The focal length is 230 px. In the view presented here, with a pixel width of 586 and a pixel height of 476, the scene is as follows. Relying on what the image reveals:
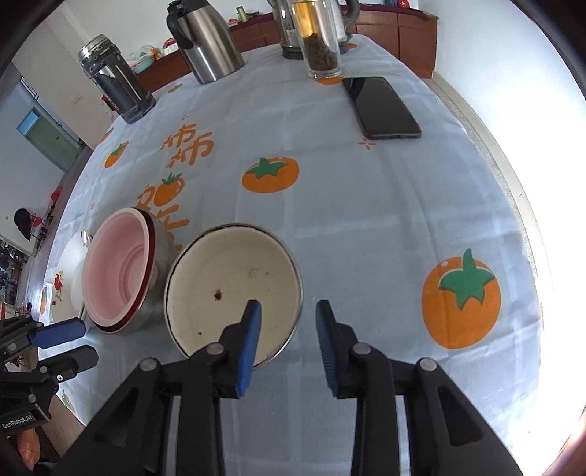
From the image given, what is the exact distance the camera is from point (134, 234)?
20.1cm

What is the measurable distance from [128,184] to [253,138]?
24.7cm

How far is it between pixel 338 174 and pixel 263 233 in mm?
112

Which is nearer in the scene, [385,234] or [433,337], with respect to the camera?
[433,337]

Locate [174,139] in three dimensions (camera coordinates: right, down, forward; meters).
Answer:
(-0.198, -0.197, 0.326)

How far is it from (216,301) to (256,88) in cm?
37.4

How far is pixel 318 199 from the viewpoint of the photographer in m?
0.207

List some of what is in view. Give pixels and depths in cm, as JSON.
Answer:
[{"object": "bench", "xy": [366, 227], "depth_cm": 18.5}, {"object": "steel red-rimmed bowl", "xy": [156, 293], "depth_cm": 15.4}, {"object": "cream enamel bowl", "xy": [227, 289], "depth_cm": 19.4}]

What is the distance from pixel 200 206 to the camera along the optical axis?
0.790ft

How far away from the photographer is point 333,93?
0.274 metres

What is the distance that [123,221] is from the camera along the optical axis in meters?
0.187

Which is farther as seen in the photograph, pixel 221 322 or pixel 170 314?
pixel 221 322

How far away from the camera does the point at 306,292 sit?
177mm

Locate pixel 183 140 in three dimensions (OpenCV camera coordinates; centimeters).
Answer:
(-17.3, -18.6, 31.6)

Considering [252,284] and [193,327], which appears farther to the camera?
[252,284]

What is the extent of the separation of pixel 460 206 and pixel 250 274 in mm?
214

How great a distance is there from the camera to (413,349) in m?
0.139

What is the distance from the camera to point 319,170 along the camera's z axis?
0.724ft
